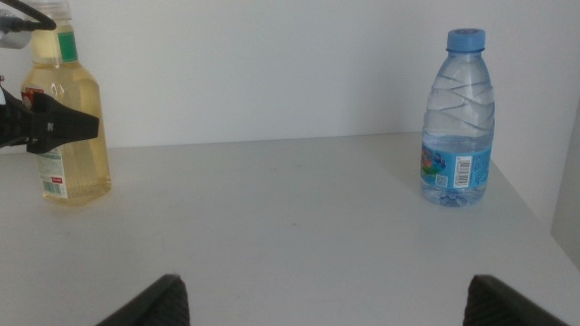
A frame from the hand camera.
**How far away along the pointing direction is the bottle @ (458, 120) from the gripper fingertips? In metres, please. Just the number.**
0.315

**The bottle @ (458, 120) - right of the hand or not?**
Yes

